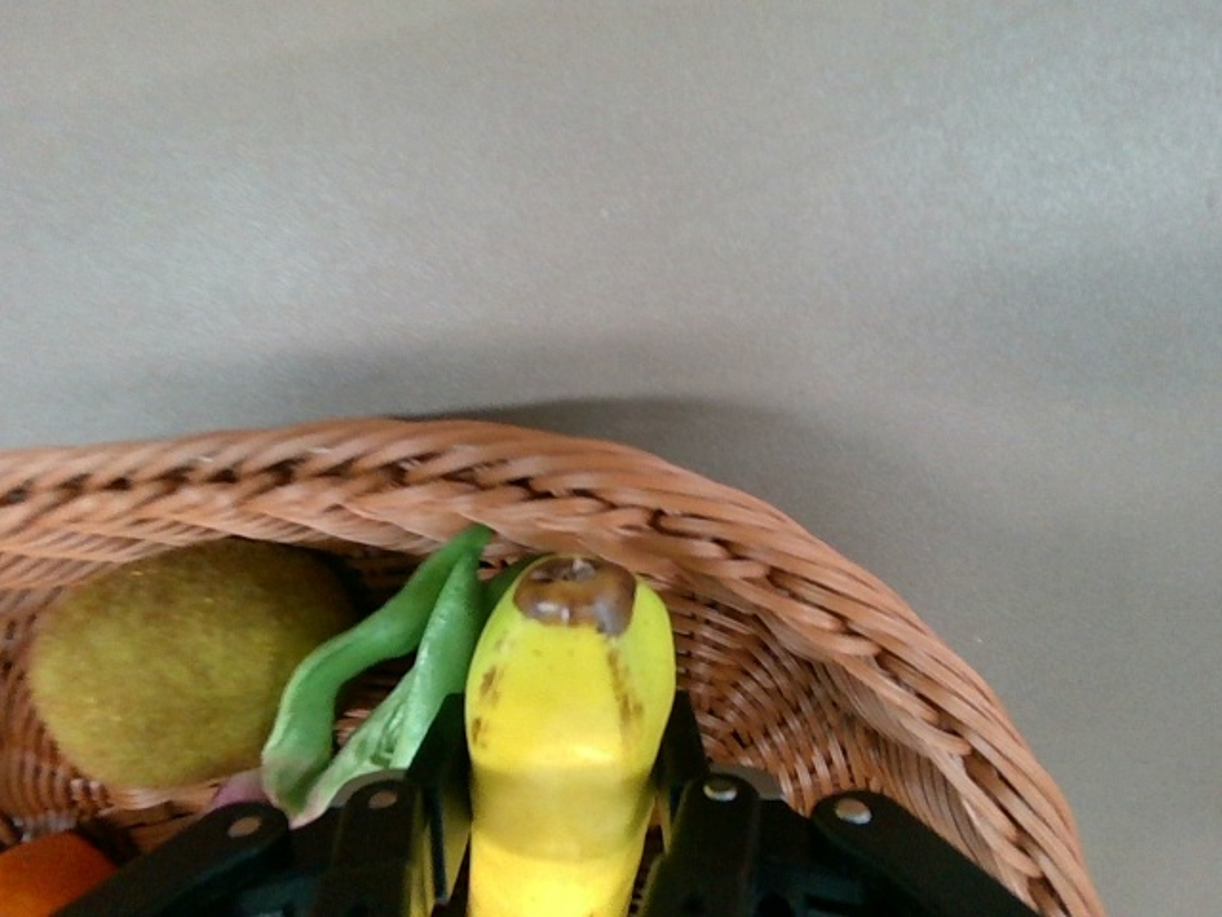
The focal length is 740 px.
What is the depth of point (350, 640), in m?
0.164
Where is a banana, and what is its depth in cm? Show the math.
Position in the image: (569, 679)
Edges: (468, 736), (661, 736)
Span in pixels = 661 − 468 = 193 px
Real span ≈ 3.4 cm
Distance from the camera = focal length × real span ÷ span in pixels = 740 × 3.4 ÷ 193 = 13.0 cm
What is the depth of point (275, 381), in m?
0.205
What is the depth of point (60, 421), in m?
0.219
